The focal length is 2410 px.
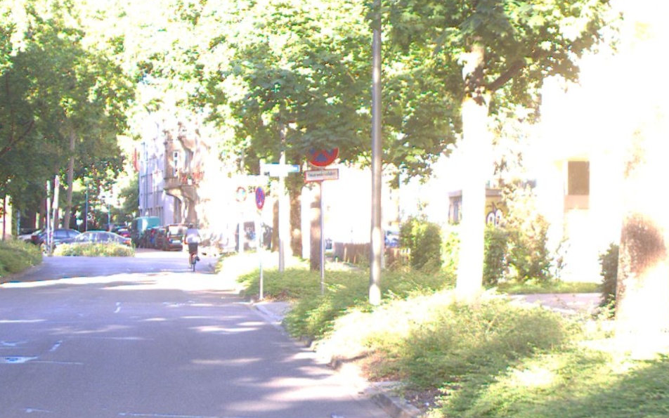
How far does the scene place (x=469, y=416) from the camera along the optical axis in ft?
60.9

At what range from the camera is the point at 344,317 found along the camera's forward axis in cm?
3192

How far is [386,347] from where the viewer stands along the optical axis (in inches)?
1101

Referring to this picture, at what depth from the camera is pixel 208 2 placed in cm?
5614

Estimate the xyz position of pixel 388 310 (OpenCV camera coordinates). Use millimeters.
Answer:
(694, 1272, 30572)

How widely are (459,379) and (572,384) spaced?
5540 mm

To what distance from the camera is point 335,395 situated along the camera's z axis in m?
22.6

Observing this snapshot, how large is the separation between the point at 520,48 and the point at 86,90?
41.2m

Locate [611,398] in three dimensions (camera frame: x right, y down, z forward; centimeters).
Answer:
(161, 110, 1405)

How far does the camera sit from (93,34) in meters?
74.1

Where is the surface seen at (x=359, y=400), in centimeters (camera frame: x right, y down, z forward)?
(23, 176, 2225)

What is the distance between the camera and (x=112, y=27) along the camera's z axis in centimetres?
7404

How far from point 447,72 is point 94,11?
4189 cm

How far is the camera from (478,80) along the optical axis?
34.4 m

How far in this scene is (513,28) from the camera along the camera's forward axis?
2848 cm
